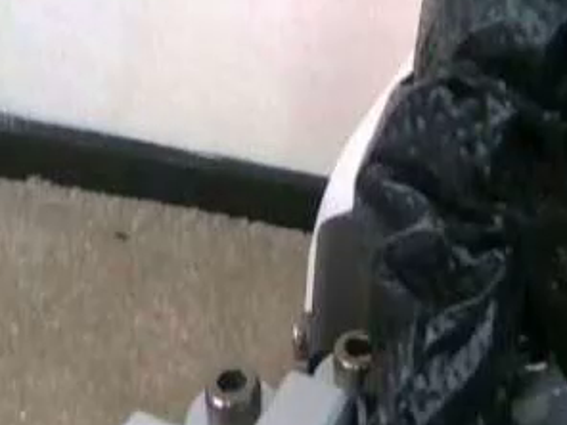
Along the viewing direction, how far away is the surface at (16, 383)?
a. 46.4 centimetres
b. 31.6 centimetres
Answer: a
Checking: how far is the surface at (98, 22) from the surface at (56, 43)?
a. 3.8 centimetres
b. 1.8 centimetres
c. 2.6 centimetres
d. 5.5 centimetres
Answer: a
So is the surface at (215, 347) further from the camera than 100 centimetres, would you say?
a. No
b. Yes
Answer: a
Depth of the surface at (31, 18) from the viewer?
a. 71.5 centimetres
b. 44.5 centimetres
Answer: b
